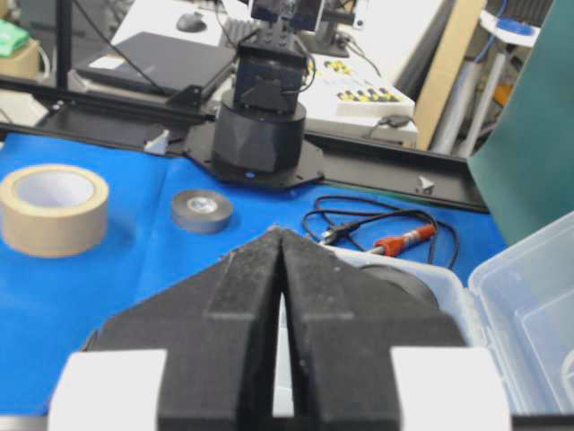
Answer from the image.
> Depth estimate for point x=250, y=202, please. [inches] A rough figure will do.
29 in
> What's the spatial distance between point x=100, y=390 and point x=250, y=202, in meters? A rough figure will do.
0.65 m
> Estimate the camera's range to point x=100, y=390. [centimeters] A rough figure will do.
8 cm
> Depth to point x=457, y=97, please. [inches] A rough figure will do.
103 in
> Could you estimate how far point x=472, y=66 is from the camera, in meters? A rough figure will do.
2.54 m
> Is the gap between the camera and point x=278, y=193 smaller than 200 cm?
yes
